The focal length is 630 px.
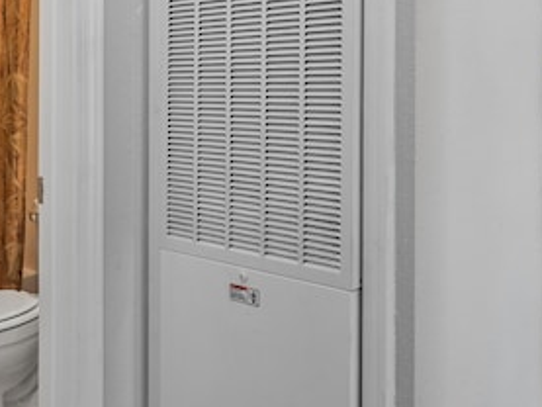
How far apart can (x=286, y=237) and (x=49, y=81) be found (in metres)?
0.58

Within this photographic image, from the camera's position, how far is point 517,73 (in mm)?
1290

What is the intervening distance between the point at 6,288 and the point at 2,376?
568 mm

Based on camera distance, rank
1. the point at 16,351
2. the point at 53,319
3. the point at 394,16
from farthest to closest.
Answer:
1. the point at 16,351
2. the point at 53,319
3. the point at 394,16

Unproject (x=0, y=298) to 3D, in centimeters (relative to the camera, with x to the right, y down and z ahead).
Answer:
(-94, 32, 247)

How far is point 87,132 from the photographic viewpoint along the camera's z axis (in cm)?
130

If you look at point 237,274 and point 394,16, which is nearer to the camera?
point 394,16

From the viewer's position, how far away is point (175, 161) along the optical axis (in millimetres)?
1316

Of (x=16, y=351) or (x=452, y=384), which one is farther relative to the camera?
(x=16, y=351)

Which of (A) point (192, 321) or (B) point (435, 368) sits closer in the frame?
(B) point (435, 368)

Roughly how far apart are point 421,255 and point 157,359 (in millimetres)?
648

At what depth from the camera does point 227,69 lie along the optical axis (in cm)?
119

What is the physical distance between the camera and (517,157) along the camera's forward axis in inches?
52.0

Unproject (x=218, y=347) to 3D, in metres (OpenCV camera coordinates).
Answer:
(-0.09, 0.27, 1.26)

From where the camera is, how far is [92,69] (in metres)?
1.29

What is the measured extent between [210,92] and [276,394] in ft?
1.85

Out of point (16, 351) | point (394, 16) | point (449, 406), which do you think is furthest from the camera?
point (16, 351)

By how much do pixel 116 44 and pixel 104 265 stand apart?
451mm

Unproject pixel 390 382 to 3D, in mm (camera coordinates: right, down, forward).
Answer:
(193, 280, 1023)

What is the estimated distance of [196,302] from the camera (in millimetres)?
1300

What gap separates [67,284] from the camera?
134cm

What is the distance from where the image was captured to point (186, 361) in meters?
1.33

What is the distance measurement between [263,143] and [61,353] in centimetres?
58
